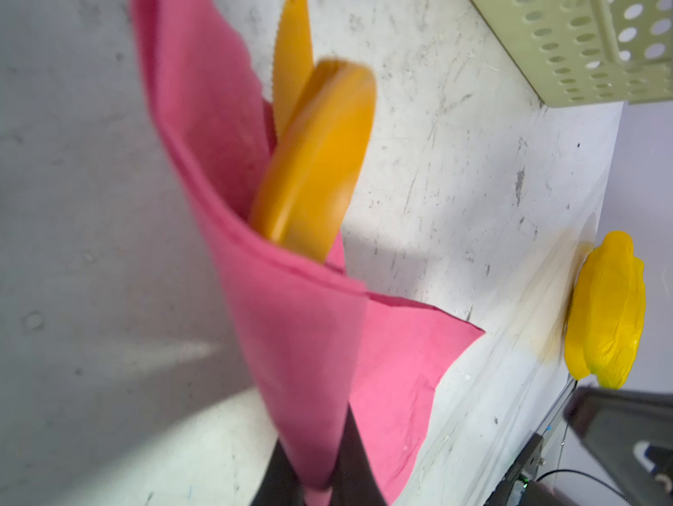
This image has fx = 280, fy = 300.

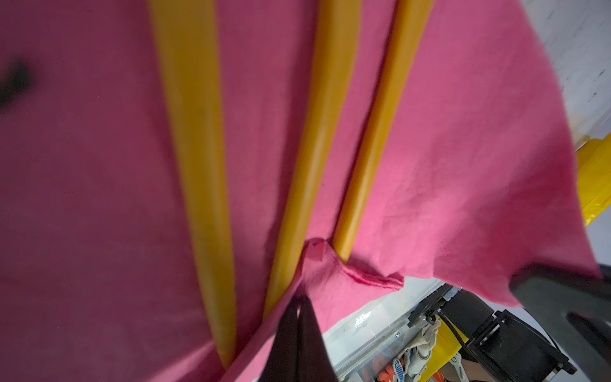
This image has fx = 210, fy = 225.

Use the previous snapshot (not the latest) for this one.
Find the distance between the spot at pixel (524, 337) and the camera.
About 318 mm

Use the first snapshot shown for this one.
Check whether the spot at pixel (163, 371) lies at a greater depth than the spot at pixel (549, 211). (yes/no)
No

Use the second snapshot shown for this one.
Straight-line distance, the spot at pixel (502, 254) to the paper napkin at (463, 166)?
About 46 mm

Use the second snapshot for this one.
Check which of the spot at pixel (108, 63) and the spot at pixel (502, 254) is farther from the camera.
The spot at pixel (502, 254)

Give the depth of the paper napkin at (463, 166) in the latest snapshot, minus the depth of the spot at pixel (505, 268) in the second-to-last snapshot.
-170 mm

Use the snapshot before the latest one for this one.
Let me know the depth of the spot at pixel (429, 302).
About 176 mm

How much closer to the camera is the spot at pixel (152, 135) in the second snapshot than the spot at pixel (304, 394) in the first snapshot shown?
23 mm

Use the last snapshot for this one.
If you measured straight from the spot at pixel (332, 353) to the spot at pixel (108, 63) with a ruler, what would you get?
About 235 mm

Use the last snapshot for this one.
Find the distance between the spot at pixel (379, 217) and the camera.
About 89 mm

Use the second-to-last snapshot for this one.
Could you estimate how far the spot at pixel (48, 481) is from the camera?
About 70 mm

